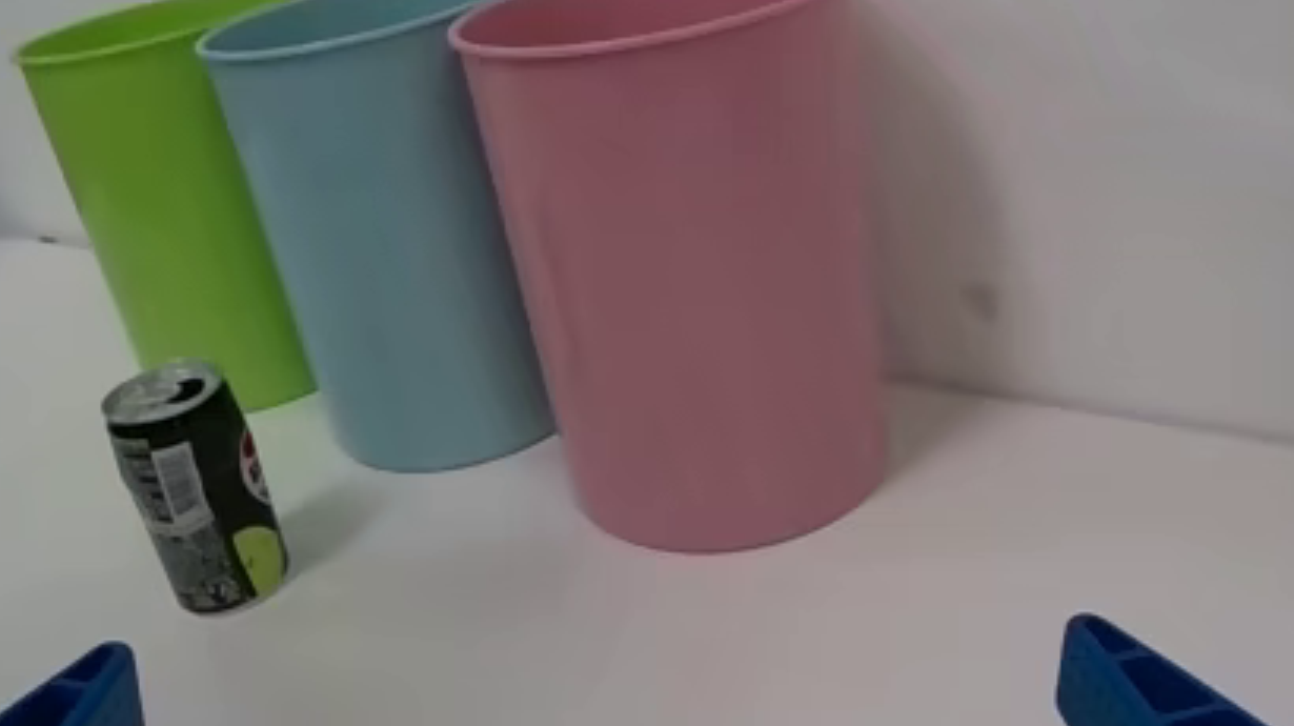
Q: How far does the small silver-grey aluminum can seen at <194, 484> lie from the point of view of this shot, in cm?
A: 52.3 centimeters
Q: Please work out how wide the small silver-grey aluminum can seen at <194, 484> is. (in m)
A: 0.054 meters
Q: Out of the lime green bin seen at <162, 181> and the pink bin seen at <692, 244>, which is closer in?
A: the pink bin
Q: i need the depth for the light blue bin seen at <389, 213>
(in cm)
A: 56.9 centimeters
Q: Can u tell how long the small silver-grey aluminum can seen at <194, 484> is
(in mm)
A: 111 millimeters
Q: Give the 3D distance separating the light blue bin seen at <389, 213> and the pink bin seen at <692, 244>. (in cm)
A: 16.8 centimeters
